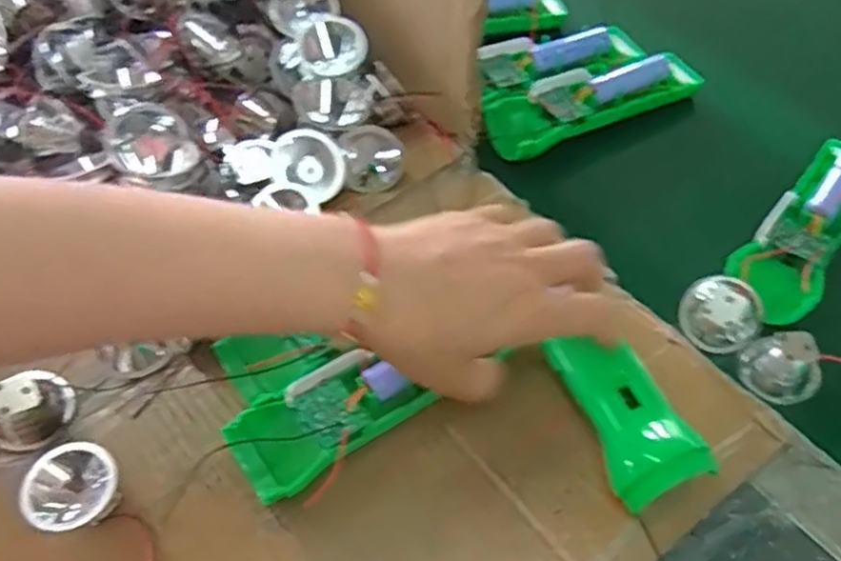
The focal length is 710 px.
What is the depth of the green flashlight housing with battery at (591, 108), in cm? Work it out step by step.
Edge pixels: (485, 134), (698, 73)
Physical size ≈ 16.1 cm
Apparent size = √((698 - 485)² + (134 - 73)²) = 222 px
Depth = focal length · physical size / apparent size = 710 · 16.1 / 222 = 51.5 cm
